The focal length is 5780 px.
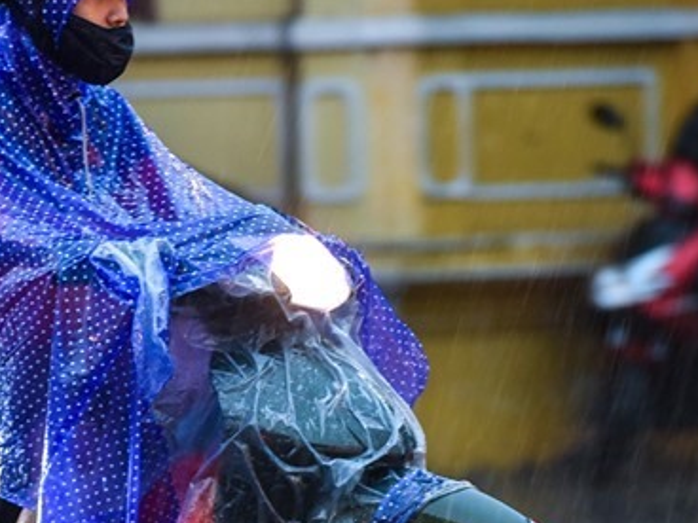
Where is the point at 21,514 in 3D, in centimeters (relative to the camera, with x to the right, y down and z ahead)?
(-58, 45, 1032)

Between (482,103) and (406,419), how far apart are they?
15.9 metres

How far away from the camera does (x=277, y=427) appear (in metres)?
9.99

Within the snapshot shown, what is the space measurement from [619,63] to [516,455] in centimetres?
194

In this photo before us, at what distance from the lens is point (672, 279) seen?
23755 millimetres

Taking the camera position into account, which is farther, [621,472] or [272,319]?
[621,472]

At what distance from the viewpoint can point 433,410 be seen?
2594 centimetres

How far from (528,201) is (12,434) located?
633 inches

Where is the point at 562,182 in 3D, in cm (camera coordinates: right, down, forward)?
(97, -36, 2634)

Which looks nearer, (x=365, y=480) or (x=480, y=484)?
(x=365, y=480)

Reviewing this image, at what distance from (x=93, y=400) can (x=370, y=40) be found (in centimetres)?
1609

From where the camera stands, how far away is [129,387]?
9.96 m

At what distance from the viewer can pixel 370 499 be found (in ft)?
32.8

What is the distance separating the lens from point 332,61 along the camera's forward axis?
26312 millimetres

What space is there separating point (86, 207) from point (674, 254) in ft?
44.8

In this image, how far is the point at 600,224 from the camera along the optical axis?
2634cm

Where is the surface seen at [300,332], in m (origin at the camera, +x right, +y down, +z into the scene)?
(-0.09, 0.13, 10.23)

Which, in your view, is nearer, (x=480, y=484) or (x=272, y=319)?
(x=272, y=319)

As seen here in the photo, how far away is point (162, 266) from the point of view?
32.7ft

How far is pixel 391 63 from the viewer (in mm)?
26021

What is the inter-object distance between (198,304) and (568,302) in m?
16.2
